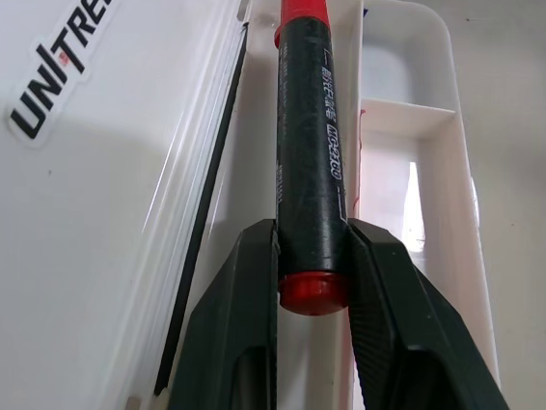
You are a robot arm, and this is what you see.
[request] Please report how much more distance separates the camera from the point at (448, 123) than from the point at (510, 385). In meters, please. Answer in a sentence.
[reply] The point at (448, 123) sits 0.025 meters further back.
[request] Please report how much more distance separates the camera from the point at (193, 93) than from the point at (169, 245). In meters, please. Answer in a sentence.
[reply] The point at (193, 93) sits 0.026 meters further back.
[request] Where along the depth axis is the point at (279, 118), counting from the camera (meters)? Tell me briefly.
[reply] About 0.121 meters.
[request] What is the depth value of the point at (175, 345) (meters)? Tell me briefly.
[reply] Around 0.105 meters.
[request] The point at (154, 67): more than 0.07 meters from the lens or not? Answer yes or no.
[reply] Yes.
